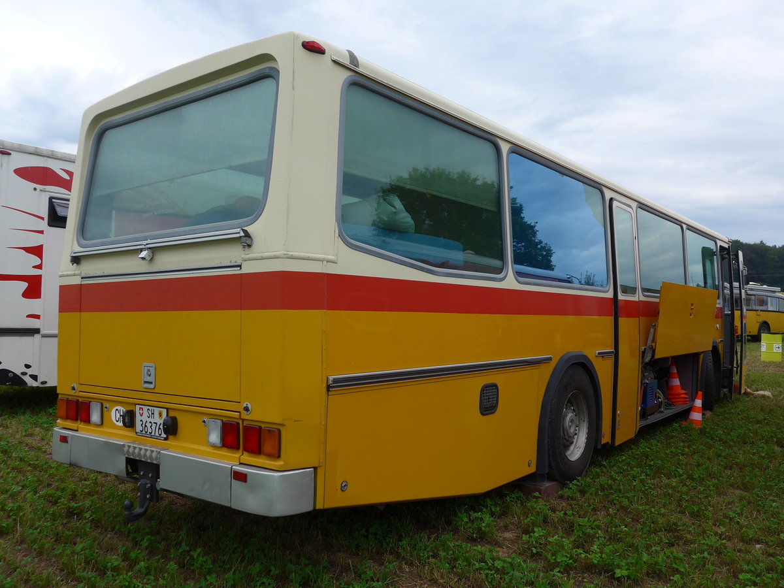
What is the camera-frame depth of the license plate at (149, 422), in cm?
368.6
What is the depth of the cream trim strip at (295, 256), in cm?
328.1
